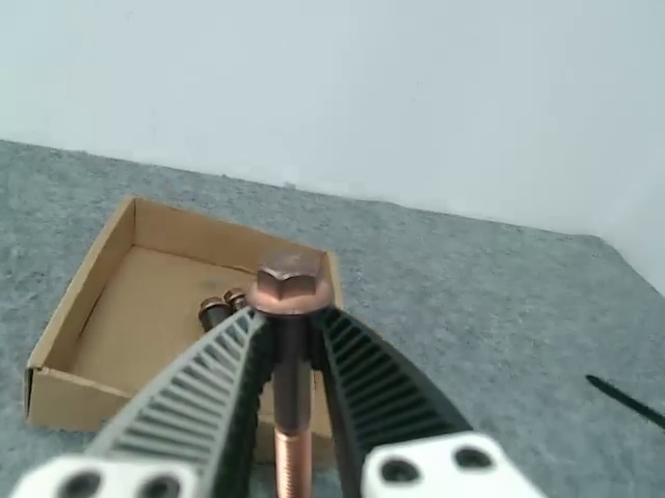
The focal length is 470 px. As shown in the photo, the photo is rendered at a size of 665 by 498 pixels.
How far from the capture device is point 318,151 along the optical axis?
1.507ft

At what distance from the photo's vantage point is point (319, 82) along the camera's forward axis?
1.368 ft

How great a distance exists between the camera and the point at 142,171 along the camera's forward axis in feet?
1.315

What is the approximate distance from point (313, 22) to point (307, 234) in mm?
175

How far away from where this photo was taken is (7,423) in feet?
0.663

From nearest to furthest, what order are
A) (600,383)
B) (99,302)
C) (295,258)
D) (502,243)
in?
(295,258)
(99,302)
(600,383)
(502,243)

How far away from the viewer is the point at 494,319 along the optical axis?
1.334 ft

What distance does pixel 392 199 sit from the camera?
1.727 feet

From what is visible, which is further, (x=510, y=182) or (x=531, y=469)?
(x=510, y=182)

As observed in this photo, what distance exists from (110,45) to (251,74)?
4.21 inches

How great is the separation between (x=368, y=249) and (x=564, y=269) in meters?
0.269

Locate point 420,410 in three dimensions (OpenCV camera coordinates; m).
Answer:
(0.015, 0.029, 0.084)

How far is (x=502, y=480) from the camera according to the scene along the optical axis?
68mm

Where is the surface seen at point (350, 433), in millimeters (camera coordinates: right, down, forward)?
(3, 32, 82)

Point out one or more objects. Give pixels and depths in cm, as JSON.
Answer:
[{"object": "bolt", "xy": [289, 394], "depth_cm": 12.1}]

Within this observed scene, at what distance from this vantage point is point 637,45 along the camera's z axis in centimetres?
50.0

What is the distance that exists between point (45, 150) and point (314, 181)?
0.235 meters

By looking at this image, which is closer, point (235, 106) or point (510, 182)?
point (235, 106)
